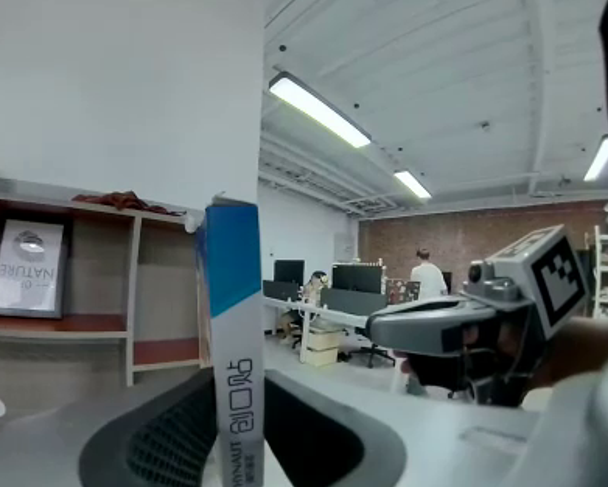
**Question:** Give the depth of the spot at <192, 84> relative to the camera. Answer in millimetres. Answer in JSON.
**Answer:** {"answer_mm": 563}

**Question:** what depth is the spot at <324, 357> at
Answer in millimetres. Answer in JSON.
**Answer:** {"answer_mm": 2991}

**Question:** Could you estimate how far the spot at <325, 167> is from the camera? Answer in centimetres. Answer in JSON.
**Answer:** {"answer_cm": 365.7}

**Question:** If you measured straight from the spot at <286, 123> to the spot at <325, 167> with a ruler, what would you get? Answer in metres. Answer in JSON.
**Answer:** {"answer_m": 1.127}

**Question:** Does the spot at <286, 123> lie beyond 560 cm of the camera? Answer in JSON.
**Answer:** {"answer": false}

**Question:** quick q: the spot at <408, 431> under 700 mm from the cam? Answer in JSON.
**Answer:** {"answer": false}

